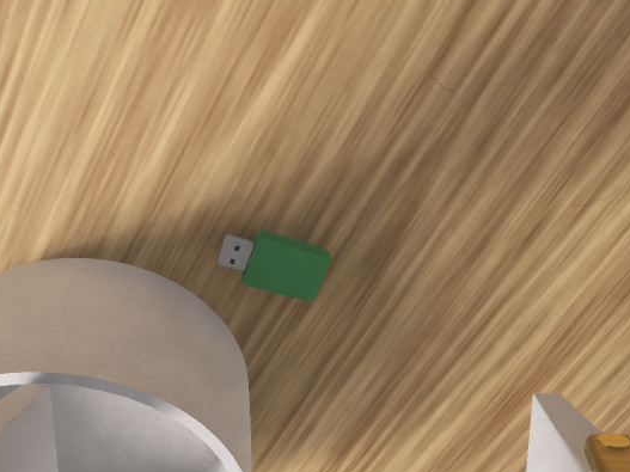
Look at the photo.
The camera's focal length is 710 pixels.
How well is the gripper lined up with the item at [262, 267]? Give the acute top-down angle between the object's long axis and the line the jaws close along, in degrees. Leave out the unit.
21
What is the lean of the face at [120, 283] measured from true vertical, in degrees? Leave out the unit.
1
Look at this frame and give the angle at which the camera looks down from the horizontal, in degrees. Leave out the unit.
62
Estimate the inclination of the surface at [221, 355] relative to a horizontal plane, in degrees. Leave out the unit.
89
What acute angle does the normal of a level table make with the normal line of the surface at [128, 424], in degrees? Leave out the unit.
0
